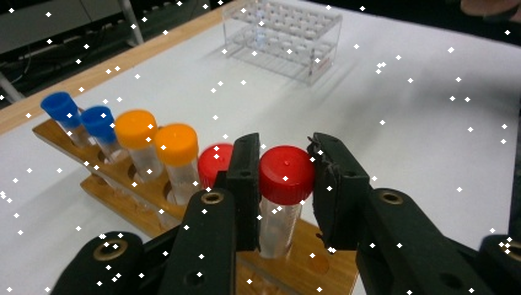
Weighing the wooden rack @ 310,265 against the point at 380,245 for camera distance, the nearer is the point at 380,245.
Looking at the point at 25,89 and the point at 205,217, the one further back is the point at 25,89.
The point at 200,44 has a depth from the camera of 472 mm.
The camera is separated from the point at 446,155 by 283 mm.
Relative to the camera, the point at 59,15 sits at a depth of 1375 mm.
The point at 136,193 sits 157 mm from the camera.
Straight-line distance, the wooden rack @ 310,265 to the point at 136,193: 105 mm.
